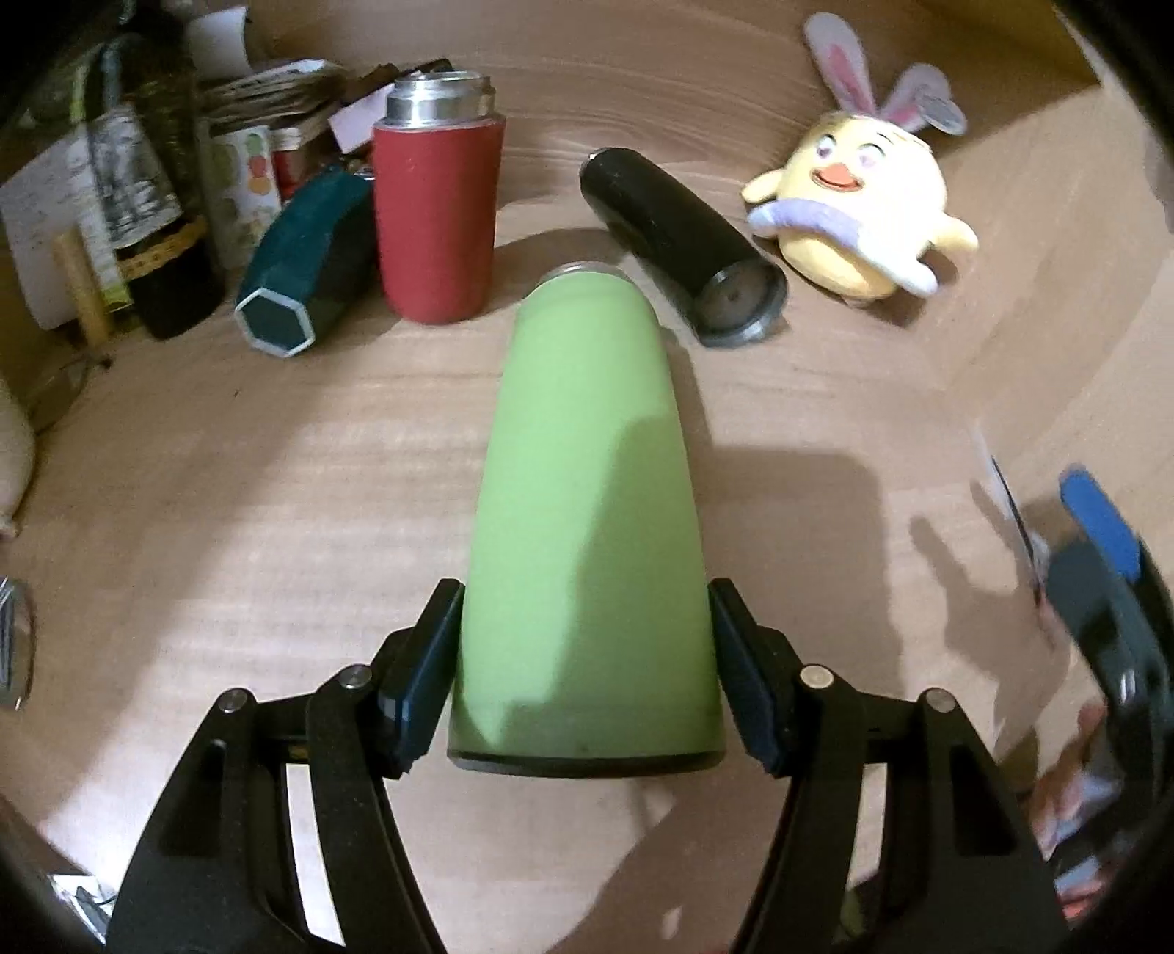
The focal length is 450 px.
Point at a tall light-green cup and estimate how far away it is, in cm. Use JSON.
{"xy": [588, 671], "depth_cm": 7.6}
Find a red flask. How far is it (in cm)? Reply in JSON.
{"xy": [438, 137], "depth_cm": 13.6}
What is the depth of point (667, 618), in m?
0.086
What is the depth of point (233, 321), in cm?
20.0
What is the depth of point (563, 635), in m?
0.080
